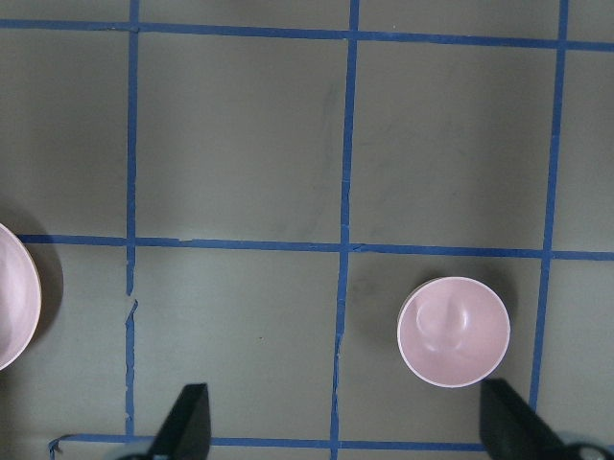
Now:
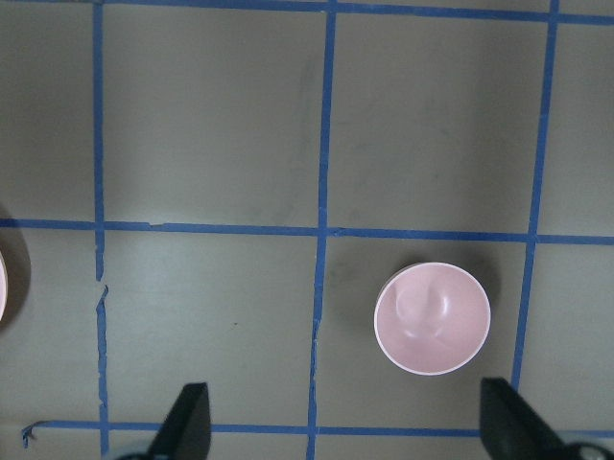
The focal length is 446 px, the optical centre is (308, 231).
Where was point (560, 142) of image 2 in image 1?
[572, 161]
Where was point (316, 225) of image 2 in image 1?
[338, 241]
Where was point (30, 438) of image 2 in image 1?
[56, 451]
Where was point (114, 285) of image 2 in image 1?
[143, 299]
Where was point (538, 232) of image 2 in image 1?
[553, 248]
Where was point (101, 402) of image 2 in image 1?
[127, 415]
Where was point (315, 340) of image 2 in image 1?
[337, 354]
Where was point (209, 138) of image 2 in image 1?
[237, 158]
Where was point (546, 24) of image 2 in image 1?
[555, 51]
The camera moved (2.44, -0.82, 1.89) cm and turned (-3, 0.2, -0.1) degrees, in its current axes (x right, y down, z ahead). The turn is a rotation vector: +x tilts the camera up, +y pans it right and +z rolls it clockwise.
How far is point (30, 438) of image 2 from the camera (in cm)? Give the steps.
Same point in image 1: (56, 451)
Lens distortion: small
Without the rotation = (56, 451) rotated by (3, -0.2, 0.1) degrees = (60, 423)
Parallax in x = 60 - 30 = 30 px
Pixels from centre = 60 - 308 = -248 px
Depth = (focal length * move right - pixels from centre * move ahead) / parallax = (446 * 2.44 - (-248) * 1.89) / 30 = (1088.24 - (-468.72)) / 30 = 1556.96 / 30 = 51.9 cm
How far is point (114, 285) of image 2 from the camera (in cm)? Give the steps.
Same point in image 1: (143, 299)
Lens distortion: small
Without the rotation = (143, 299) rotated by (3, -0.2, 0.1) degrees = (142, 275)
Parallax in x = 142 - 114 = 28 px
Pixels from centre = 142 - 308 = -166 px
Depth = (focal length * move right - pixels from centre * move ahead) / parallax = (446 * 2.44 - (-166) * 1.89) / 28 = (1088.24 - (-313.74)) / 28 = 1401.98 / 28 = 50.1 cm
